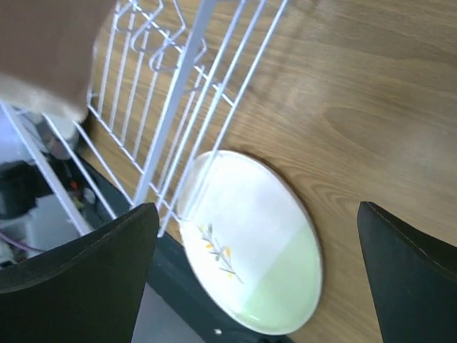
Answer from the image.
Q1. A crop window starts centred on the image; to move it farther from the tan garment near (26, 39), should it slide left or right?
A1. right

Q2. Which way, right or left, is the correct direction to pan the camera to centre the tan garment near (26, 39)?
A2. left

